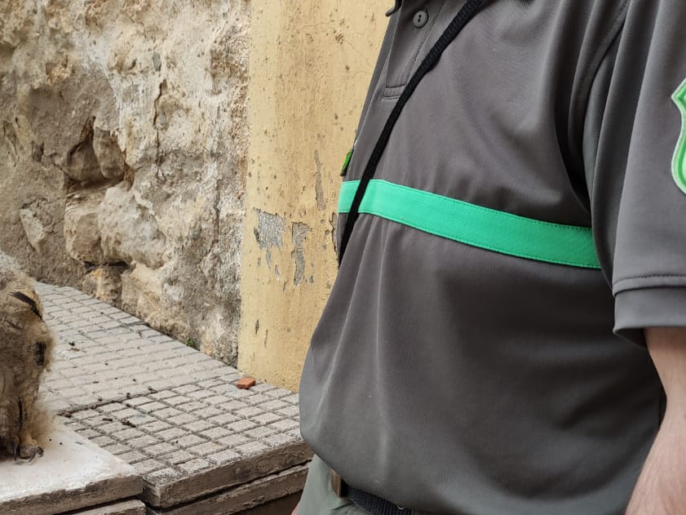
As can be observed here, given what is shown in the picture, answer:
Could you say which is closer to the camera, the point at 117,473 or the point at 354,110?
the point at 117,473

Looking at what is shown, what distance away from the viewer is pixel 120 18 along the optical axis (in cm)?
338

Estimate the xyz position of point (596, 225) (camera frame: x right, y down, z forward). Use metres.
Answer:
(0.23, -0.03, 0.83)

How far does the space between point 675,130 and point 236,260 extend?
230cm

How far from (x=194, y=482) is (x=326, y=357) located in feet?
3.36

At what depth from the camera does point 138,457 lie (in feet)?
7.29

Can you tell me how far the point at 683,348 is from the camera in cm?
75

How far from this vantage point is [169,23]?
10.3ft

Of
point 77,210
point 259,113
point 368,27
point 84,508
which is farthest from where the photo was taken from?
point 77,210

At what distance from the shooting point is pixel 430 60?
1.03 metres

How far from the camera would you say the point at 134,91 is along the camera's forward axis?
3335mm

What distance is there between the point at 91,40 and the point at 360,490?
2.86 m

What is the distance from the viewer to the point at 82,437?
7.46ft

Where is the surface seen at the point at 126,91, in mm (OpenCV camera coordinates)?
(-824, -629, 3392)

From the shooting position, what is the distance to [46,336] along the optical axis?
204 cm

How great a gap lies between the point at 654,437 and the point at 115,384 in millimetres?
2168

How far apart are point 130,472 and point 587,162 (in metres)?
1.50

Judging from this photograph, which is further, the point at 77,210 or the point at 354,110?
the point at 77,210

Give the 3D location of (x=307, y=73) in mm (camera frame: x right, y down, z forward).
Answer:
(-103, -524, 2552)

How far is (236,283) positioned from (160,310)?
0.50 metres

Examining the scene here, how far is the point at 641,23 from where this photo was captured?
779mm

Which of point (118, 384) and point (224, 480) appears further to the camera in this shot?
point (118, 384)

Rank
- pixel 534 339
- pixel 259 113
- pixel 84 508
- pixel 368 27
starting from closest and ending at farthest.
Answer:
pixel 534 339 → pixel 84 508 → pixel 368 27 → pixel 259 113
